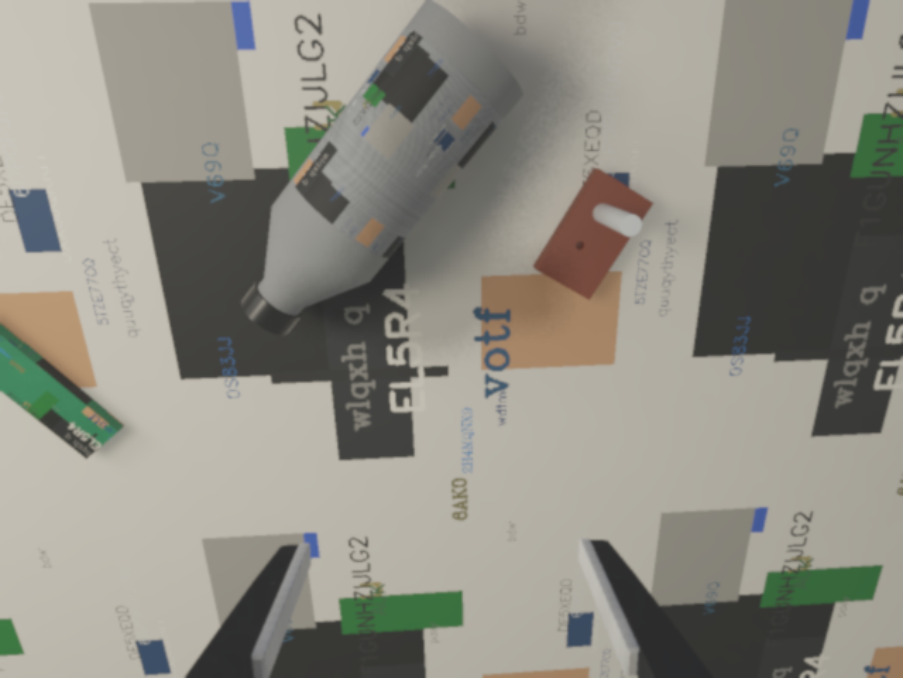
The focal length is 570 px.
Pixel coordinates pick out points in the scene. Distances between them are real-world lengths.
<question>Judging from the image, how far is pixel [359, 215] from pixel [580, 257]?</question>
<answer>13.7 cm</answer>
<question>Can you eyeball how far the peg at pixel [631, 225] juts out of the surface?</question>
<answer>4.7 cm</answer>
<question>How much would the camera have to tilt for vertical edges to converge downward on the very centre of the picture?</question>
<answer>20°</answer>
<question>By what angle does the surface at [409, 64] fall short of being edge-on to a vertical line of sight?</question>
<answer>54°</answer>
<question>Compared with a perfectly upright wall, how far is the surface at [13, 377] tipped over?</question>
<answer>90°</answer>
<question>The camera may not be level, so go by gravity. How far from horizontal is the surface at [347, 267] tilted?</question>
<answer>32°</answer>
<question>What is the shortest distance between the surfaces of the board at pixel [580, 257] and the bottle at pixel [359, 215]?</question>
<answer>6.3 cm</answer>
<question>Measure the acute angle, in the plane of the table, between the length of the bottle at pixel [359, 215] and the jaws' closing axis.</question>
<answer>49°</answer>
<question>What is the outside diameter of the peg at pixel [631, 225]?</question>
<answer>1.1 cm</answer>
